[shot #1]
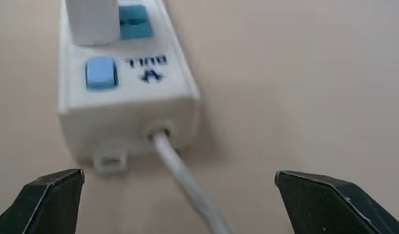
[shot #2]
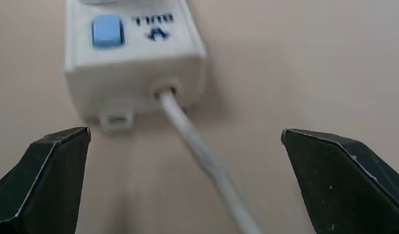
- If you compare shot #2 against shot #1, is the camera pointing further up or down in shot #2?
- down
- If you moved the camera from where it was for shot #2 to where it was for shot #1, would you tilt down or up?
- up
